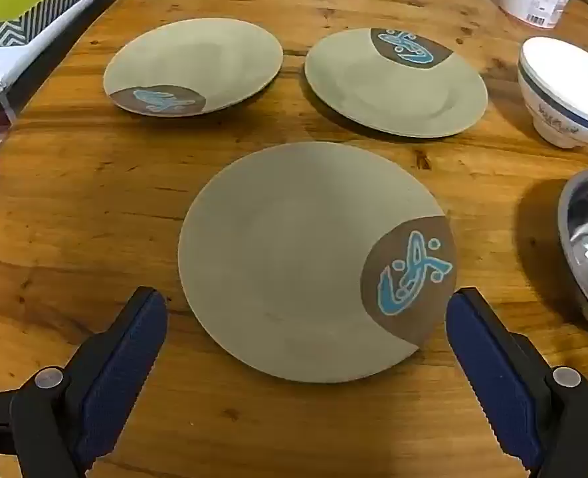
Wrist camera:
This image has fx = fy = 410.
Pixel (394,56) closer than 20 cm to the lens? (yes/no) no
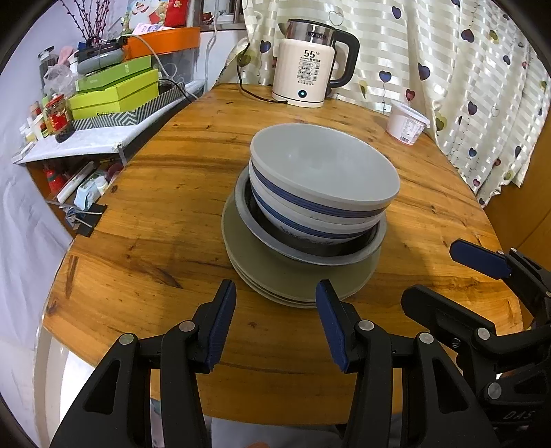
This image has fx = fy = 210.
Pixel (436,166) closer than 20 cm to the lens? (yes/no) no
